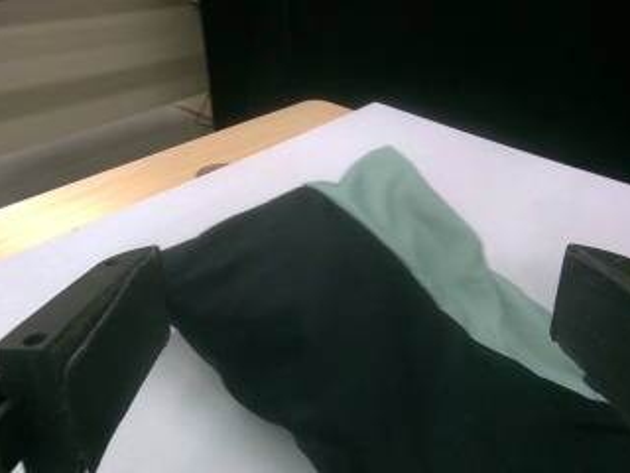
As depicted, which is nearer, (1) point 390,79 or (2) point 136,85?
(1) point 390,79

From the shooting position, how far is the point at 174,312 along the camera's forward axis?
0.642ft

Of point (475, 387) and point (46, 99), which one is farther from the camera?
point (46, 99)

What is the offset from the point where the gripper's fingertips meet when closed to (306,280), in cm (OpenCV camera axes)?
(-1.4, 1.2, 7.5)

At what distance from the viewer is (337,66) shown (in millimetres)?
1375

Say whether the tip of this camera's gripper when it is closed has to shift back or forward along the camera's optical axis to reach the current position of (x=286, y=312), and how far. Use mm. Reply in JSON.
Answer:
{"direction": "forward", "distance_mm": 70}

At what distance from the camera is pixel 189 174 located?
42.5cm

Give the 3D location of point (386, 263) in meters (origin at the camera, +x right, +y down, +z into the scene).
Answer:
(0.033, 0.012, 0.196)

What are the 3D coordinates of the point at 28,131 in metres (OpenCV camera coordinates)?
(-0.855, -0.314, 1.265)

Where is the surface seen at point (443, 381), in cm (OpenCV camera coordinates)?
(5.4, 6.1, 17.9)

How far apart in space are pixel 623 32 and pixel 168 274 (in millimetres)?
912

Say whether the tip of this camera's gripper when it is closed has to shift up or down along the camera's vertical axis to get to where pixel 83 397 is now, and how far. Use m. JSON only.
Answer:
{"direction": "down", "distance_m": 0.017}

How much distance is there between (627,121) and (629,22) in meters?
0.169

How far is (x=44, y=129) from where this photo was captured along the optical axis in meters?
1.299

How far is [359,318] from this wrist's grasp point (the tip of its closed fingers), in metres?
0.074

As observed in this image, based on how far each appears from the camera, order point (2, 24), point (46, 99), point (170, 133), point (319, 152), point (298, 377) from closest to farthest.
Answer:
point (298, 377) → point (319, 152) → point (2, 24) → point (46, 99) → point (170, 133)

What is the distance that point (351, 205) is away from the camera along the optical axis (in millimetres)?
215

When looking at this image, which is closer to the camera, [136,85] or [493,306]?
[493,306]

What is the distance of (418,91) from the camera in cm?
117.8

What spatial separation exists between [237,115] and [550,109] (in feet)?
3.062

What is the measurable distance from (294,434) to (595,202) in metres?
0.366

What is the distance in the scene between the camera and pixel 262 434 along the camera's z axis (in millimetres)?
200

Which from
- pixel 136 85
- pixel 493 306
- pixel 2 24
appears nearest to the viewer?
pixel 493 306

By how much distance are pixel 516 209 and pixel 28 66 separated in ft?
4.473

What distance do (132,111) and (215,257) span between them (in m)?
1.522

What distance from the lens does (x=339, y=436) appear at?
0.533 feet

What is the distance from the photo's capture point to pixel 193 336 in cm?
19.4
